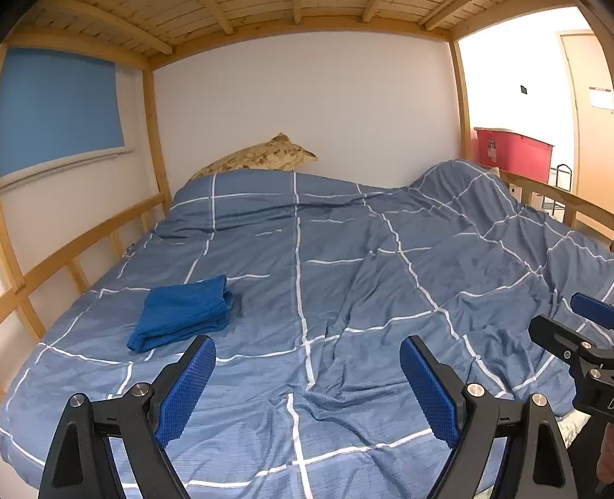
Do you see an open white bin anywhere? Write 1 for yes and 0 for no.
0
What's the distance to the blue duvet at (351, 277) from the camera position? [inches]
24 inches.
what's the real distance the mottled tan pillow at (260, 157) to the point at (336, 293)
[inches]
29 inches.
